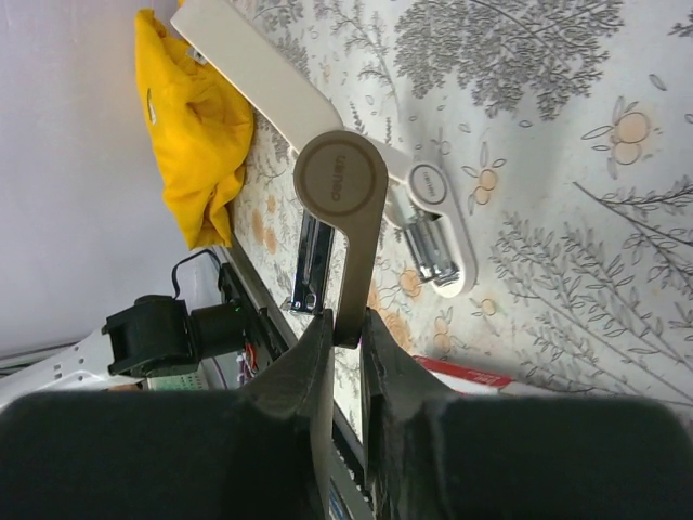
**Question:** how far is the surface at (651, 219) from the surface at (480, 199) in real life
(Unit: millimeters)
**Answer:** 72

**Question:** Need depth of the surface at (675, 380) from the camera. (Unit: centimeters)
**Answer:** 13.5

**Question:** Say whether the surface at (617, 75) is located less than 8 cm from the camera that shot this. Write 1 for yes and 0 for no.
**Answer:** 0

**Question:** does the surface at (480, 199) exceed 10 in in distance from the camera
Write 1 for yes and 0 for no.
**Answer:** 0

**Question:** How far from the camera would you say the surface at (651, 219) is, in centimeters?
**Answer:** 13.4

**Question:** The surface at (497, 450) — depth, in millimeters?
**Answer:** 31

